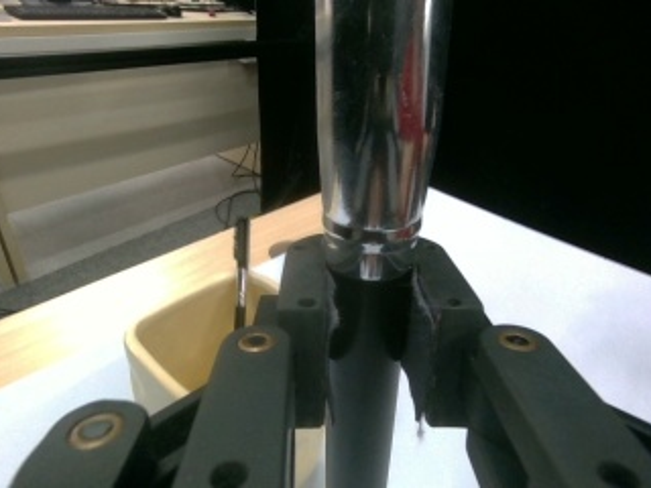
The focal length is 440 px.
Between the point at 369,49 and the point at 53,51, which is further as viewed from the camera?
the point at 53,51

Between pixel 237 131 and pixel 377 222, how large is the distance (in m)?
1.817

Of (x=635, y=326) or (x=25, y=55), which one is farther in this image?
(x=25, y=55)

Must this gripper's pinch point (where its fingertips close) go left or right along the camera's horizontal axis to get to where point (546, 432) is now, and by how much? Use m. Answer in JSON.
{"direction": "right", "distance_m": 0.018}

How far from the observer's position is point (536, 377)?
6.1 centimetres

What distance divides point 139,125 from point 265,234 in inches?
44.93

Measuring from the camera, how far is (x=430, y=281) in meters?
0.082

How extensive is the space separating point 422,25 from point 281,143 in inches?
56.31

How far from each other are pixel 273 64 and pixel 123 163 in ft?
1.991

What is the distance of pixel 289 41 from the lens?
1.271m

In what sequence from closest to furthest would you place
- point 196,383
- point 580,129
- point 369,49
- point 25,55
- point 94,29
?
point 369,49 → point 196,383 → point 25,55 → point 580,129 → point 94,29

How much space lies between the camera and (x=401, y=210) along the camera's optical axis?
0.078 metres

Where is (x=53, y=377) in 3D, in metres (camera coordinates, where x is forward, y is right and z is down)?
(0.301, -0.188, 0.092)

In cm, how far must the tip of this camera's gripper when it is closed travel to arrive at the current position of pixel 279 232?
41.9

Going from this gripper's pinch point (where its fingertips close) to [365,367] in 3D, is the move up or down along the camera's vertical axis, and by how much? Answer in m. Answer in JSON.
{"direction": "down", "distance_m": 0.017}

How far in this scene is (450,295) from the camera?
76 millimetres

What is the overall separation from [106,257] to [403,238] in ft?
5.422

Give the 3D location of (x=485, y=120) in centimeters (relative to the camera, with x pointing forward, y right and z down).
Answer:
(107.7, 38.9, -30.0)

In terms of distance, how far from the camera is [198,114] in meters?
1.615

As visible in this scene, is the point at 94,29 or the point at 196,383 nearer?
the point at 196,383

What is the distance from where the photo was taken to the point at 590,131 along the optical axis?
90.3 centimetres

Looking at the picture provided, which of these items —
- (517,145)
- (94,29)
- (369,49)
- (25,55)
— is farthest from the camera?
(94,29)

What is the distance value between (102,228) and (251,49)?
0.895 metres

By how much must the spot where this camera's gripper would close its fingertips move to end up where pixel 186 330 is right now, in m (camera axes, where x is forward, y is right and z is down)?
(0.118, -0.082, 0.038)

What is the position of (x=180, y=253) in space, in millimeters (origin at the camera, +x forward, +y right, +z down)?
(476, -158, 10)

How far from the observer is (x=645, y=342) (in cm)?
39.6

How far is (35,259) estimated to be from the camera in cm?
143.1
